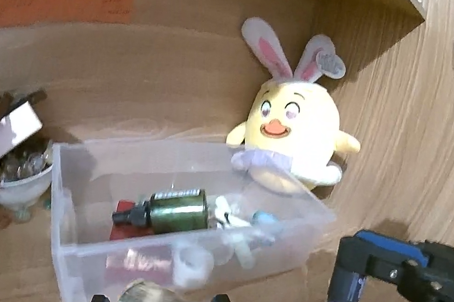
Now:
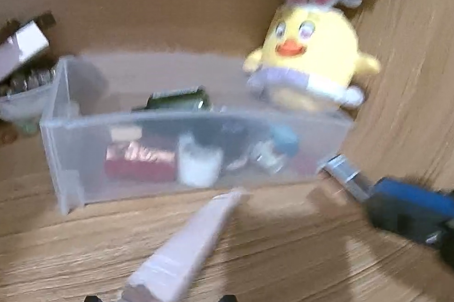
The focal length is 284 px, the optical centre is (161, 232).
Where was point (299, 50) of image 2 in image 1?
[283, 131]
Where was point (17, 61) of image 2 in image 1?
[10, 144]
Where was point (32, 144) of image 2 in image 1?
[27, 231]
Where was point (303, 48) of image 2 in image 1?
[287, 129]
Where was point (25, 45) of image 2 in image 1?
[18, 128]
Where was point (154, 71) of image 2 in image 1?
[145, 159]
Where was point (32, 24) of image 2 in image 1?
[24, 104]
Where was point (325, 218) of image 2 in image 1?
out of view
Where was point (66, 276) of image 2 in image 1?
out of view
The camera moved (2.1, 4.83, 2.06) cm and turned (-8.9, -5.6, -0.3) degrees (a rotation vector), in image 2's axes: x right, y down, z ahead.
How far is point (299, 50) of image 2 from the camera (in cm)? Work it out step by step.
Same point in image 1: (283, 131)
Lens distortion: too large to triangulate
Depth ≈ 27.7 cm
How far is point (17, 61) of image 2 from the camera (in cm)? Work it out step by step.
Same point in image 1: (10, 144)
Lens distortion: too large to triangulate
Depth ≈ 23.3 cm
